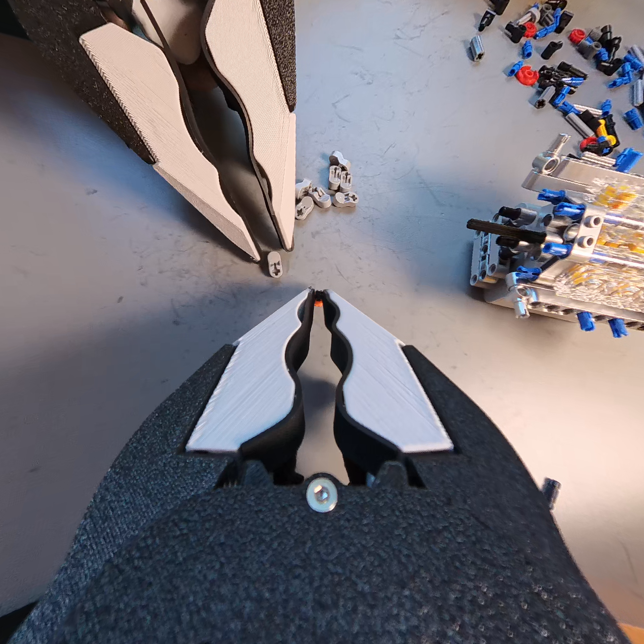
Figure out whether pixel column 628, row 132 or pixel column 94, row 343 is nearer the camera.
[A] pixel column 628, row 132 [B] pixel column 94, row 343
B

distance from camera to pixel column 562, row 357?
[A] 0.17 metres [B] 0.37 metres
A

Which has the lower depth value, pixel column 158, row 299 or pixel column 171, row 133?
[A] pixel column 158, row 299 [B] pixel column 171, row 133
B

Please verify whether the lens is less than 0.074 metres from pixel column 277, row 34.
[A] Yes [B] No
B

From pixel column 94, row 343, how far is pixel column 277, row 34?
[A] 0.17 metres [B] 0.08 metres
A

